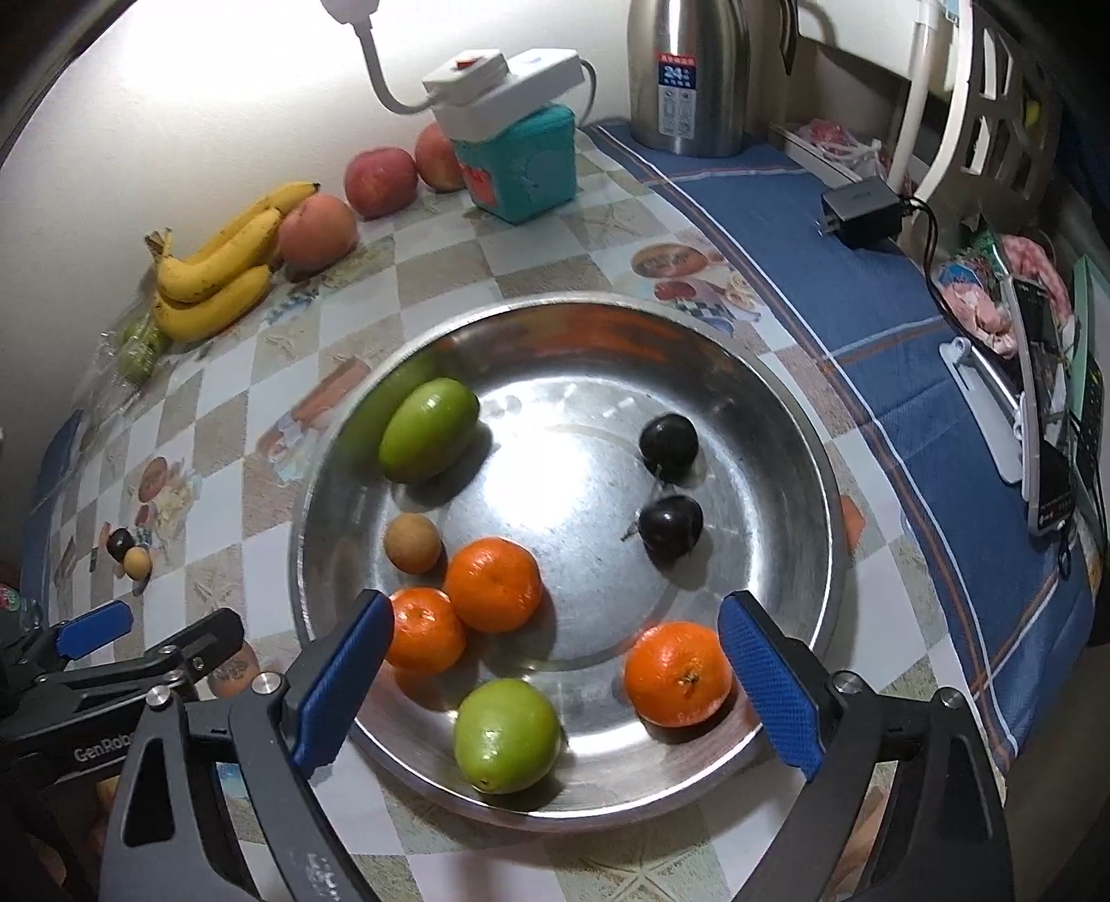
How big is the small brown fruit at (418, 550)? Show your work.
Physical size: about 2.8 cm
Edge pixels: (393, 519), (434, 570)
Size in the image = sqrt((434 - 393)^2 + (570 - 519)^2) = 65 px
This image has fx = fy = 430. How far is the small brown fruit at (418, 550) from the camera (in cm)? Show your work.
Distance from the camera = focal length * physical size / size in the image = 430 * 2.8 / 65 = 18.5 cm
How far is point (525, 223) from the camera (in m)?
0.289
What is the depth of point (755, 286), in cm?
23.6
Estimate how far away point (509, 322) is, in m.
0.207
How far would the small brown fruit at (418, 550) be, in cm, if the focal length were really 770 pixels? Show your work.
Distance from the camera = focal length * physical size / size in the image = 770 * 2.8 / 65 = 33.2 cm
